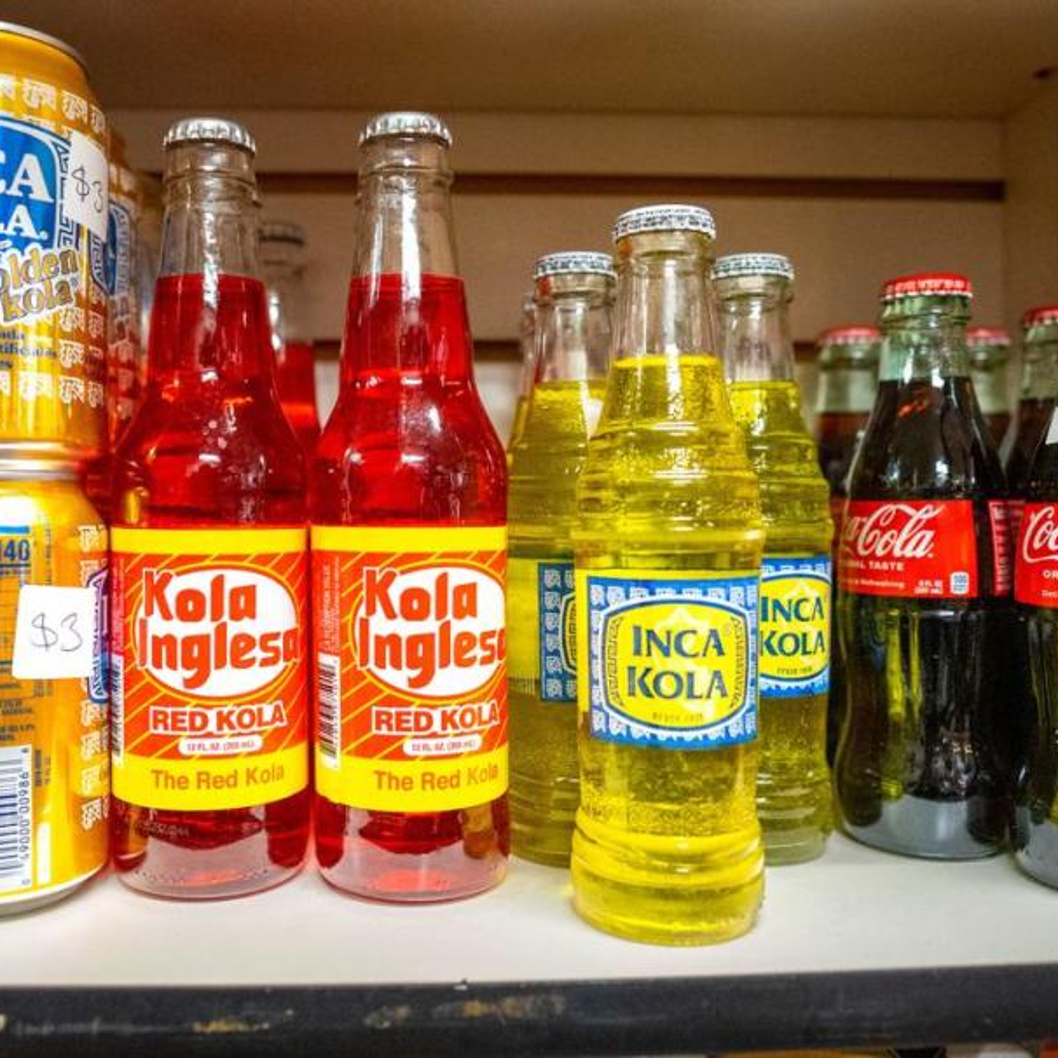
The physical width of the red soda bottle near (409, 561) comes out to 54 mm.
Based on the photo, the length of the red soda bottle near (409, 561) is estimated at 231 mm.
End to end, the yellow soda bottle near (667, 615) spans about 206 mm.
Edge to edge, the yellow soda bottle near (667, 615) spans 49 mm.
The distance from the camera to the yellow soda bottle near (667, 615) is 302 mm.
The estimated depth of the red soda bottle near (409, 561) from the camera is 317 mm.
